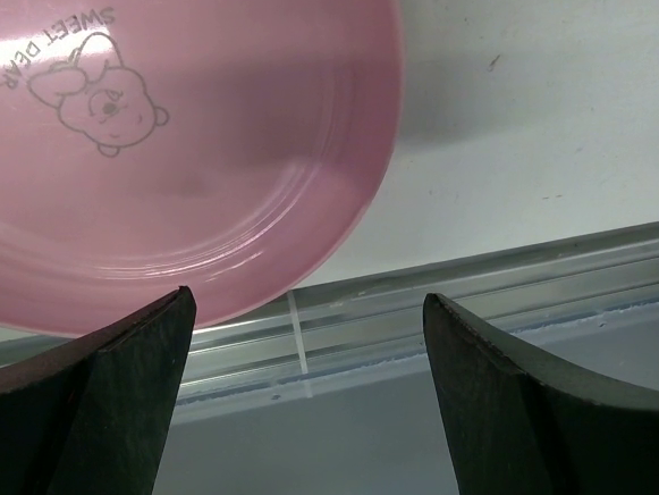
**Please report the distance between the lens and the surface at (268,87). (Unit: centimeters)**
From the viewpoint of this photo, the surface at (268,87) is 16.1 centimeters away.

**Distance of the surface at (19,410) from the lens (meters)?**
The camera sees the surface at (19,410) at a depth of 0.066 meters.

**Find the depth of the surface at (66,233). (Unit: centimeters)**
The surface at (66,233) is at a depth of 18.2 centimeters.

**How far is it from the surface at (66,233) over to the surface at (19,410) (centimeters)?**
Measured in 3D, the distance from the surface at (66,233) to the surface at (19,410) is 13.6 centimeters.

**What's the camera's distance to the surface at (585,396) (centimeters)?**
The surface at (585,396) lies at roughly 6.5 centimeters from the camera.

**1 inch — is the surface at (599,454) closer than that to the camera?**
no

